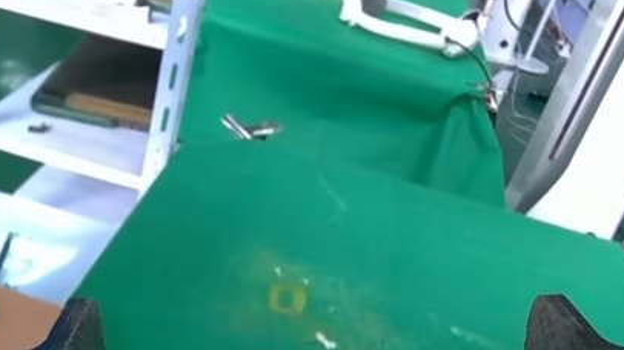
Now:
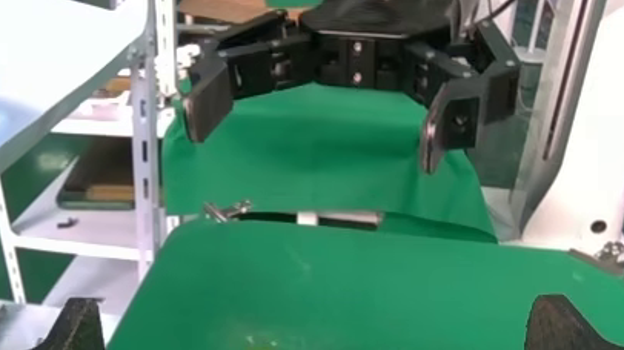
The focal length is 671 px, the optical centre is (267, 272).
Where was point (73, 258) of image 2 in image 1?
[40, 166]
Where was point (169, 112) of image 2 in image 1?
[185, 19]
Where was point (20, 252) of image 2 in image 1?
out of view
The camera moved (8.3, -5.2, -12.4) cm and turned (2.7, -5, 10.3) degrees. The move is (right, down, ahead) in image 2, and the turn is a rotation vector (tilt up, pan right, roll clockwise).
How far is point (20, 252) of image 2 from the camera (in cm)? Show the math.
In image 1: out of view, so can't triangulate
Depth ≈ 220.7 cm
